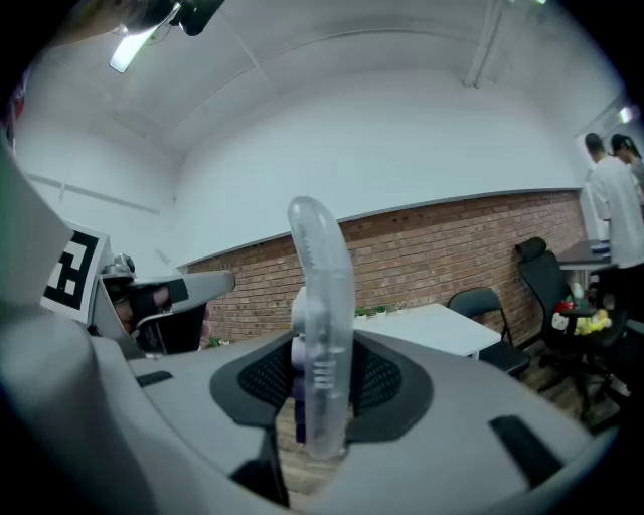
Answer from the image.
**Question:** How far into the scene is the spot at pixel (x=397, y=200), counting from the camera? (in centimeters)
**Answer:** About 85.7cm.

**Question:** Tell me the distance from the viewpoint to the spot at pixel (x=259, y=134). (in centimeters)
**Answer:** About 110.4cm.

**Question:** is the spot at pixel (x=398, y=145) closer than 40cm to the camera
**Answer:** Nope.

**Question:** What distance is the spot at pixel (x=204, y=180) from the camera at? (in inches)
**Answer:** About 48.7in.

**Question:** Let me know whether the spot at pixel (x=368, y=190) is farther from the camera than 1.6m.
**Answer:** Nope.

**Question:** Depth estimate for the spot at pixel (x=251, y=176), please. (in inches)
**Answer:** About 43.2in.

